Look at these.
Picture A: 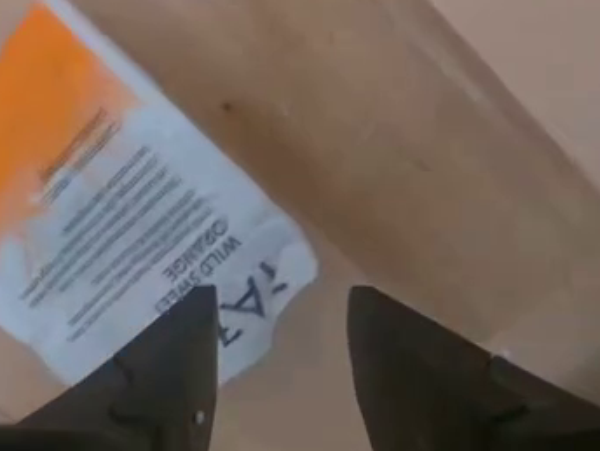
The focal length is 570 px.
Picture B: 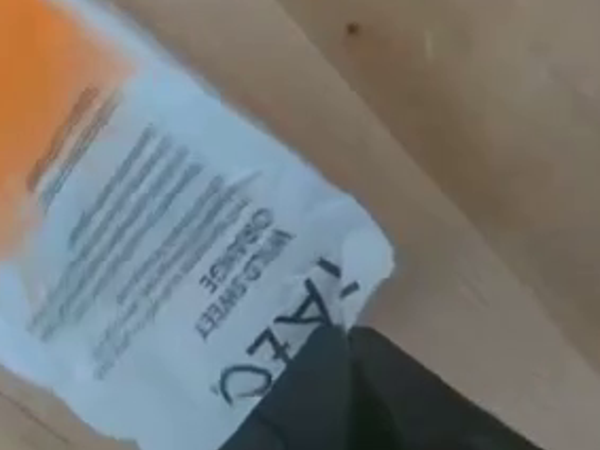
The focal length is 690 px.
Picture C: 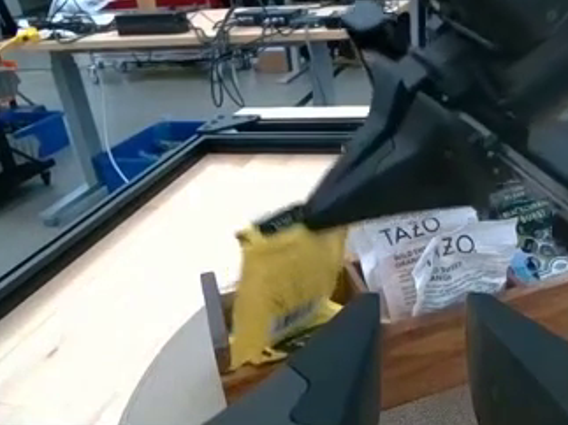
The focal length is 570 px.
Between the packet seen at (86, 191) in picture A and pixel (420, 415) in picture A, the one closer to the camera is pixel (420, 415) in picture A.
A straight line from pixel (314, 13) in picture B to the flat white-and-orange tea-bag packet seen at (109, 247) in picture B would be 49 millimetres long.
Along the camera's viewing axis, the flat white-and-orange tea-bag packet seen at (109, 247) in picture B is 111 millimetres out.
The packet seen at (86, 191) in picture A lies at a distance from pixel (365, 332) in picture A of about 61 millimetres.
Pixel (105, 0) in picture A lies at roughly 102 millimetres from the camera.
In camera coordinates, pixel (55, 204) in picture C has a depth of 2832 millimetres.
